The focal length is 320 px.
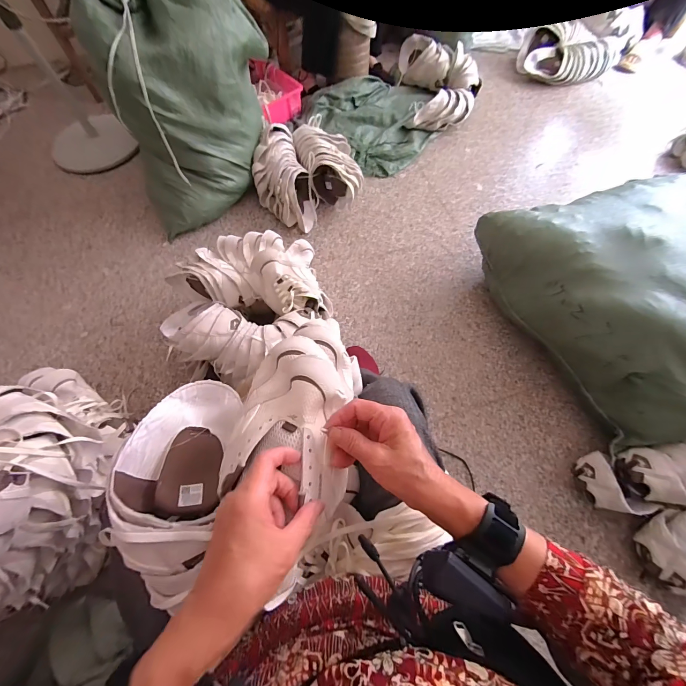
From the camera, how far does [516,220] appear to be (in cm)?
87.9

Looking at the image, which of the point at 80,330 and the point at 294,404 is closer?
the point at 294,404

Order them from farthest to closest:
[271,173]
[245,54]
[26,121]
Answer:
1. [26,121]
2. [271,173]
3. [245,54]

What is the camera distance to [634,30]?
1.630 m

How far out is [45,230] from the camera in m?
1.161

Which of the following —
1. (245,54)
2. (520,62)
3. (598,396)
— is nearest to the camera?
(598,396)

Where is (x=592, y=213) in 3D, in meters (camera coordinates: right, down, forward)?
(0.669, -0.348, 0.851)

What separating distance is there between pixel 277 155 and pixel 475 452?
1175 mm

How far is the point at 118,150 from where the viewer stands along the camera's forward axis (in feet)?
4.112

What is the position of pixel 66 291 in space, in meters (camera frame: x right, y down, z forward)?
(-0.914, -0.169, 1.049)

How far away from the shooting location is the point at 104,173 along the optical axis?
1.248 m

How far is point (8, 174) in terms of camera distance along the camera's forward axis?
49.13 inches

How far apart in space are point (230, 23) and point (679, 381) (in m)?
1.446

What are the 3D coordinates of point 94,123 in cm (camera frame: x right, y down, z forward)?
(-97.7, -86.4, 125.0)

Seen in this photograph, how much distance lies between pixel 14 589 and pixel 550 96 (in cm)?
249.0

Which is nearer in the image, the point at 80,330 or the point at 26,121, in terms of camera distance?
the point at 80,330

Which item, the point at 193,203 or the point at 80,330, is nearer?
the point at 80,330

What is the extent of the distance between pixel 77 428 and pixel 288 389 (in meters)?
0.473

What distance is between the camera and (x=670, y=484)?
0.723m

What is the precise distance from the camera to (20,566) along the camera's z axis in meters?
0.489

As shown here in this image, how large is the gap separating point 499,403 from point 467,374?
117 millimetres

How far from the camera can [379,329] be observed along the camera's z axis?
40.24 inches

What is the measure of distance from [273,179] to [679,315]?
3.997 feet
